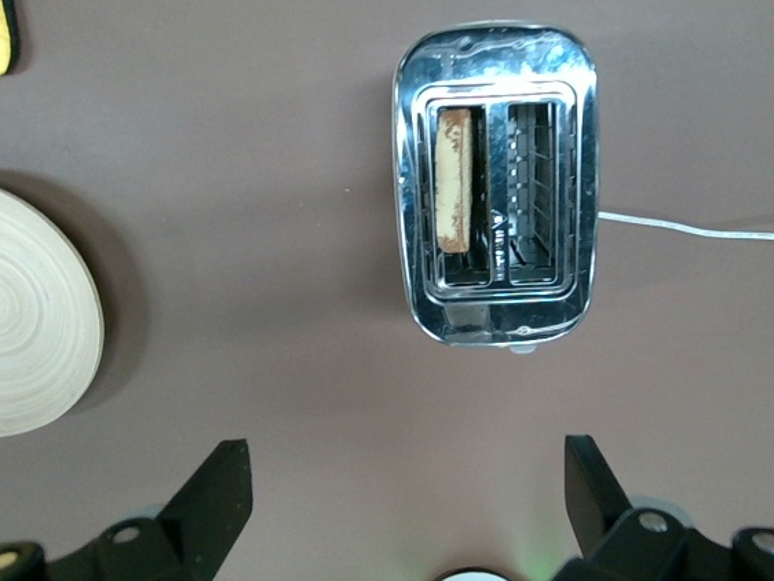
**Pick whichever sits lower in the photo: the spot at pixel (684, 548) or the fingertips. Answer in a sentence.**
The spot at pixel (684, 548) is lower in the photo.

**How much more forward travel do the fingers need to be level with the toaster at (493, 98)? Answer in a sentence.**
Projected onto the approach axis, the distance from the fingertips to the toaster comes to 0.238 metres.

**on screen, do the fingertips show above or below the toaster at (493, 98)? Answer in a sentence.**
The fingertips appear below the toaster at (493, 98) in the camera image.

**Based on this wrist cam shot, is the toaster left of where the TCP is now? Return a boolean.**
false

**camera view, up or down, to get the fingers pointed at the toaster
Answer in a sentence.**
Seen from the hand camera, aiming at the toaster calls for a shift up.

